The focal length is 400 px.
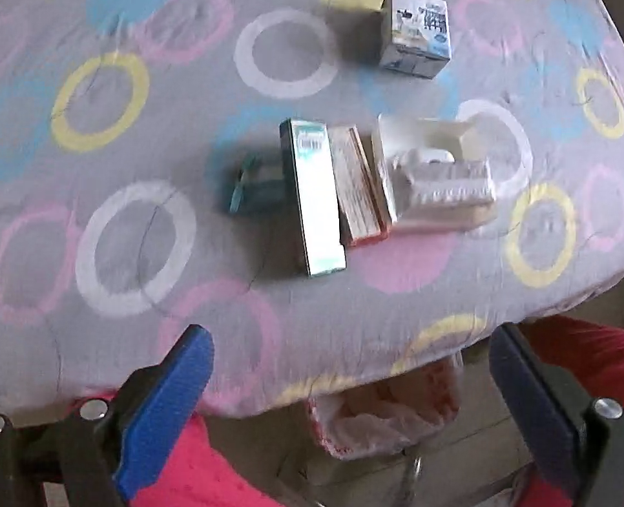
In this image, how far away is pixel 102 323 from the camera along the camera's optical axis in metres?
0.282

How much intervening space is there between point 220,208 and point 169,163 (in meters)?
0.060

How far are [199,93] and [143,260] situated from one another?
15.5 centimetres

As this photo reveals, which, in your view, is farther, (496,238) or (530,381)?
(496,238)

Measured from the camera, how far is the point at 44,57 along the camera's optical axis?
0.307 metres

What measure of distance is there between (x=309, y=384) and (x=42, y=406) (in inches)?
9.34

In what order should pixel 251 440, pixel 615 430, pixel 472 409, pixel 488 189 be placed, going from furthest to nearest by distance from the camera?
pixel 472 409, pixel 251 440, pixel 488 189, pixel 615 430

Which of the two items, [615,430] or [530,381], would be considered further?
[530,381]

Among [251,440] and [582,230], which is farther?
[251,440]

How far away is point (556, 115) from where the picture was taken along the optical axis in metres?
0.385

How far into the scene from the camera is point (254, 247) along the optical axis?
12.29 inches

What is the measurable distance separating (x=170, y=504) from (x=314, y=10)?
46.6cm

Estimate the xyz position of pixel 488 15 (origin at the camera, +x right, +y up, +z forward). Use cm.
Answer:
(21.7, 29.6, 39.5)

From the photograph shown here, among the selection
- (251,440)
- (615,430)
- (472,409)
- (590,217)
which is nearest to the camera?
(615,430)

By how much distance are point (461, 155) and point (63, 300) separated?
37.0cm

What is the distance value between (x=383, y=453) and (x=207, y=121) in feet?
1.623

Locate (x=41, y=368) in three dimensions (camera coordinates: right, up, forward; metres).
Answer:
(-0.228, -0.100, 0.266)

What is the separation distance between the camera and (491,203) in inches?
12.15

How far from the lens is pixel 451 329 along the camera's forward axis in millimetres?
333

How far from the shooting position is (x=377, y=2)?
0.373 m

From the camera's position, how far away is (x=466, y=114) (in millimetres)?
365

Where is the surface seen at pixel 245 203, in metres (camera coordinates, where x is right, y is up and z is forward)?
(-0.053, 0.039, 0.309)

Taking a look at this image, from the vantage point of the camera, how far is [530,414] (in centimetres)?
8.1
